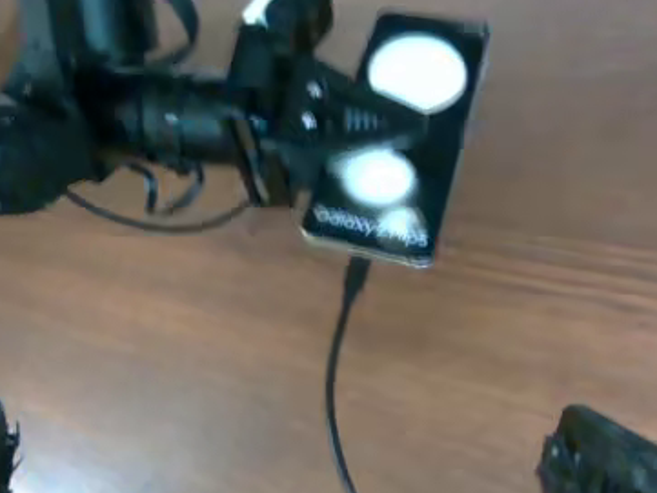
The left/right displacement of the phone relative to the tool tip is two inches to the right.
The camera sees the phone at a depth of twelve inches.
